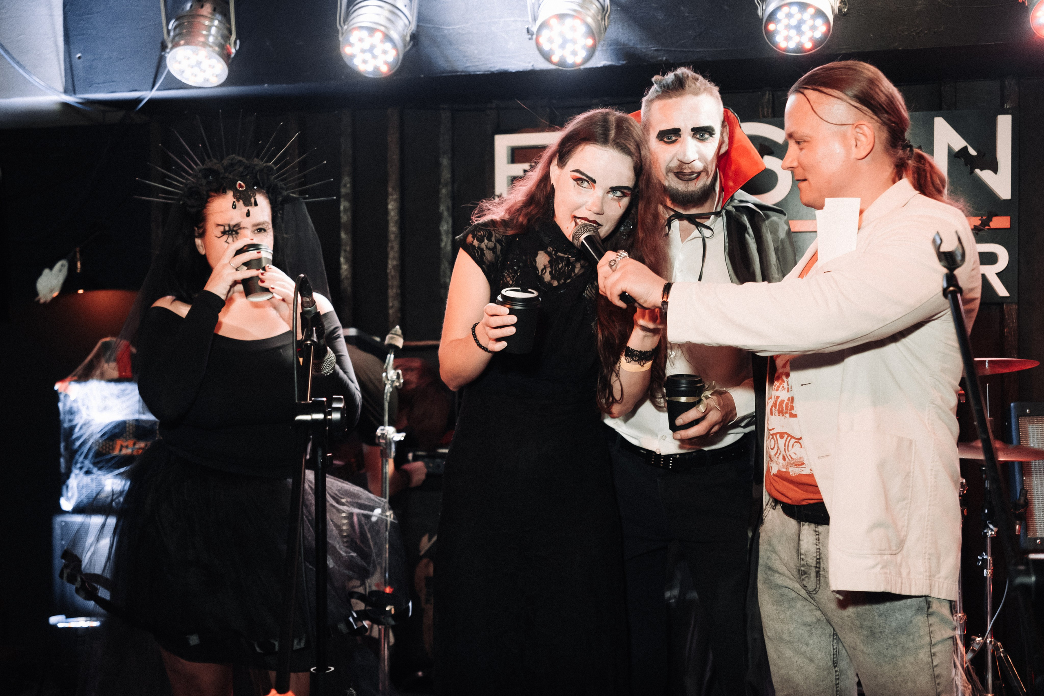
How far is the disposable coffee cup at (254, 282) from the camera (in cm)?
245.0
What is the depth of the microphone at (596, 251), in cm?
209.0
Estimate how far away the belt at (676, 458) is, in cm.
248.0
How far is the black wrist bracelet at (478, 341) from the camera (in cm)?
215.0
